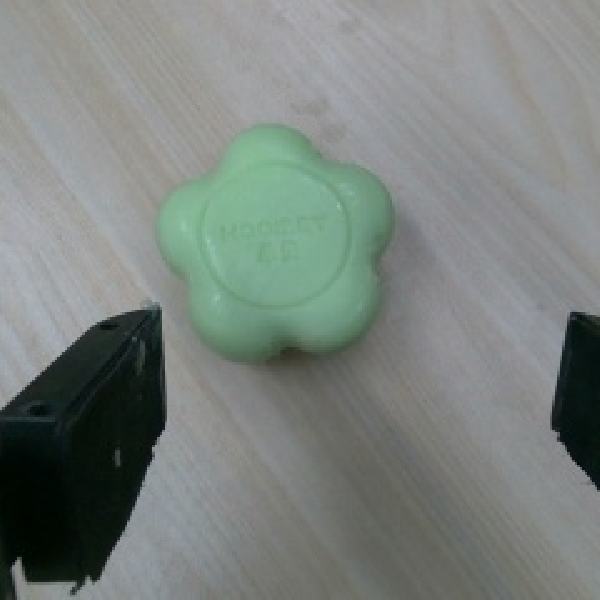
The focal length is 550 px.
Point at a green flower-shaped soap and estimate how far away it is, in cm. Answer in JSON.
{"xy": [276, 226], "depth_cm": 13.9}
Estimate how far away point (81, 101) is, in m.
0.178
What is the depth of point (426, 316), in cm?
17.2
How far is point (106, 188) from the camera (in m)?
0.175
